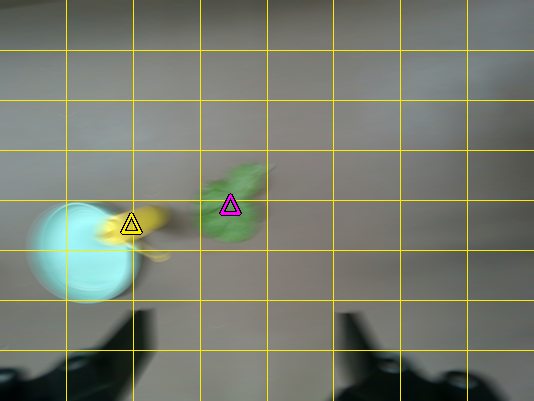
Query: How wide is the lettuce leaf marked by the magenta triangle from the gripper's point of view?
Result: ~10.0 centimetres
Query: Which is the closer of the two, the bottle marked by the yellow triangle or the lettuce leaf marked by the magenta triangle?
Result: the bottle
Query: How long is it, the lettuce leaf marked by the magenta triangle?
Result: ~14.1 centimetres
